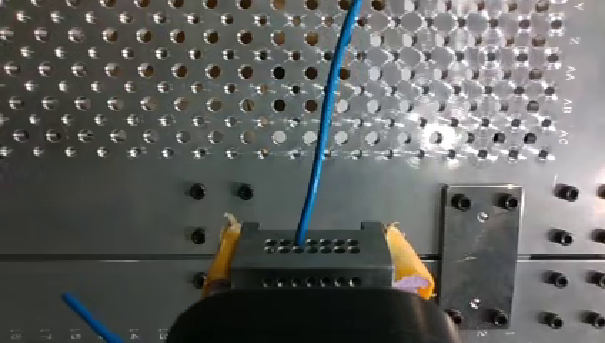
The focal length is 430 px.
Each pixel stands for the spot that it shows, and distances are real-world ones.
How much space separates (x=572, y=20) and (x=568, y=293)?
0.179m

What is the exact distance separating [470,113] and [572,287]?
142 mm

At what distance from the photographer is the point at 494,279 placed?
11.35 inches

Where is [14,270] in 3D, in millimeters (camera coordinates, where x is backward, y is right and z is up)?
(-284, -191, -57)

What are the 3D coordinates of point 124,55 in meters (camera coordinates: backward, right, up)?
(-0.262, -0.109, 0.078)

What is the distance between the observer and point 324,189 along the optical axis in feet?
0.916

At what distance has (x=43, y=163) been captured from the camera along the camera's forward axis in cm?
27.1

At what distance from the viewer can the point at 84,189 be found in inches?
10.82

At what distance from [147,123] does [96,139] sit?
0.034 m

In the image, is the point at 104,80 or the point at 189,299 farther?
the point at 189,299

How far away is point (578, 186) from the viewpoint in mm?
283

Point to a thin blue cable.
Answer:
[317,165]

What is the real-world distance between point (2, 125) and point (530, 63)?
0.329 m

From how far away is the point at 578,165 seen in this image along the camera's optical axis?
11.05 inches

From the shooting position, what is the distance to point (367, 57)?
0.867ft

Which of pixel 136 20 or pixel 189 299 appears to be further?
pixel 189 299

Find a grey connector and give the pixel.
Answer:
(311,256)

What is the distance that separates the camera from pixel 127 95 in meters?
0.265
